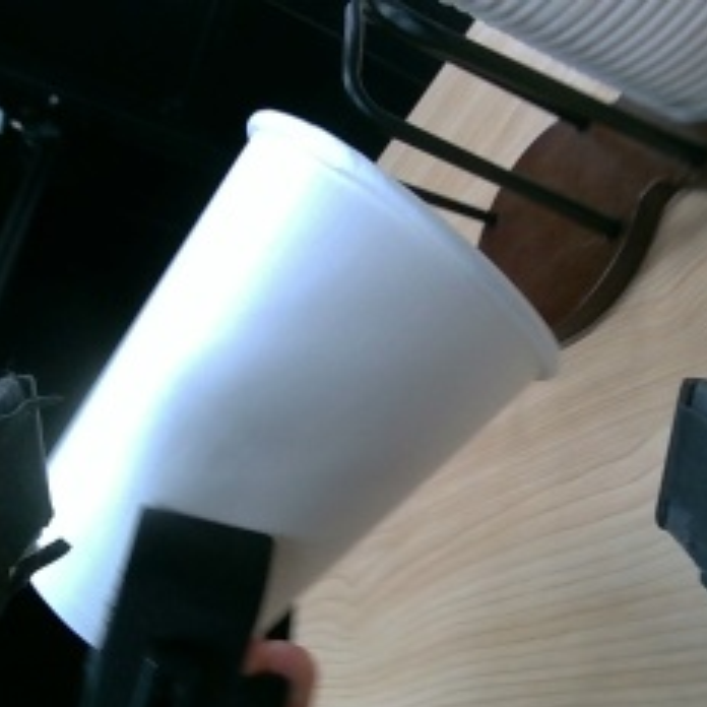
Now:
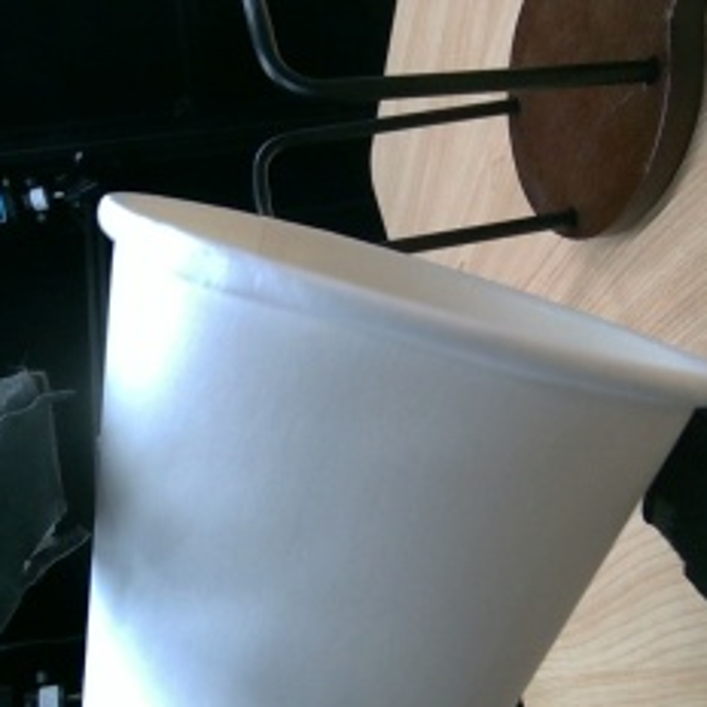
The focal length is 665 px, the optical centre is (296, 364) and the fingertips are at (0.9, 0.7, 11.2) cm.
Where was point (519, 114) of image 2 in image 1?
[494, 226]
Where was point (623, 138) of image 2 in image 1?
[572, 273]
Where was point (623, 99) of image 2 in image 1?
[585, 243]
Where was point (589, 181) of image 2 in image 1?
[533, 296]
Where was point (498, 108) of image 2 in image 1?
[478, 215]
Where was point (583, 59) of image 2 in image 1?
[570, 198]
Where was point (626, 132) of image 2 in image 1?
[576, 269]
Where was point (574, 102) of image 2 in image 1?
[545, 232]
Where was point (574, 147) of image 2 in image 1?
[531, 267]
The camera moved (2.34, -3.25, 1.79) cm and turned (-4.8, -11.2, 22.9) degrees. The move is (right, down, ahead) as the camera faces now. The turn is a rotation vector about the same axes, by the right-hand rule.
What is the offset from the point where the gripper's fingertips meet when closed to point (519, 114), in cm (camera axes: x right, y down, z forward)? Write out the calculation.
Match in image 1: (494, 226)
Lens distortion: small
Corrected for the turn = (494, 226) rotated by (4.8, 11.2, -22.9) degrees = (559, 55)
Disparity in y = 55 - 114 = -59 px
Pixels from centre = 55 - 364 = -309 px
Depth = (focal length * move down - pixels from centre * move ahead) / disparity = (665 * (-3.25) - (-309) * 1.79) / (-59) = (-2161.25 - (-553.11)) / (-59) = -1608.14 / (-59) = 27.3 cm
Right of the camera = (x - centre x) * depth / focal length = (519 - 296) * 27.3 / 665 = 9.2 cm
Down from the camera = (y - centre y) * depth / focal length = (114 - 364) * 27.3 / 665 = -10.3 cm
Offset = (right, down, depth) - fingertips = (9.2, -10.3, 27.3) - (0.9, 0.7, 11.2) = (8.3, -11.0, 16.1) cm
Between the fingers? no
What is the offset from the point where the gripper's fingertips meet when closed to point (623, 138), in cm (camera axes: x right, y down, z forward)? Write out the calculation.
Match in image 1: (572, 273)
Lens distortion: small
Corrected for the turn = (572, 273) rotated by (4.8, 11.2, -22.9) degrees = (666, 63)
Disparity in y = 63 - 138 = -75 px
Pixels from centre = 63 - 364 = -301 px
Depth = (focal length * move down - pixels from centre * move ahead) / disparity = (665 * (-3.25) - (-301) * 1.79) / (-75) = (-2161.25 - (-538.79)) / (-75) = -1622.46 / (-75) = 21.6 cm
Right of the camera = (x - centre x) * depth / focal length = (623 - 296) * 21.6 / 665 = 10.6 cm
Down from the camera = (y - centre y) * depth / focal length = (138 - 364) * 21.6 / 665 = -7.3 cm
Offset = (right, down, depth) - fingertips = (10.6, -7.3, 21.6) - (0.9, 0.7, 11.2) = (9.7, -8.0, 10.4) cm
Between the fingers? no
